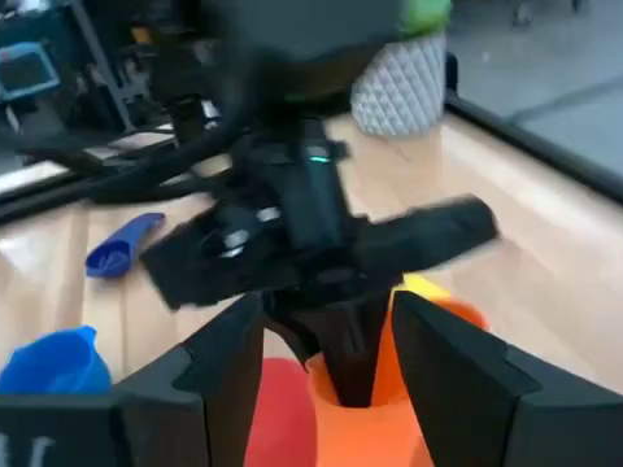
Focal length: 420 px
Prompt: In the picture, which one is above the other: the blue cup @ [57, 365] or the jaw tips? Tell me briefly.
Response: In the picture, the jaw tips are above the blue cup @ [57, 365].

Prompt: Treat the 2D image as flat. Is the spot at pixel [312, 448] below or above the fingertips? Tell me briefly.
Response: The spot at pixel [312, 448] appears below the fingertips in the 2D image.

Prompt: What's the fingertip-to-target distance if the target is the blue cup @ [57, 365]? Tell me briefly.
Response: Looks like 32.4 centimeters.

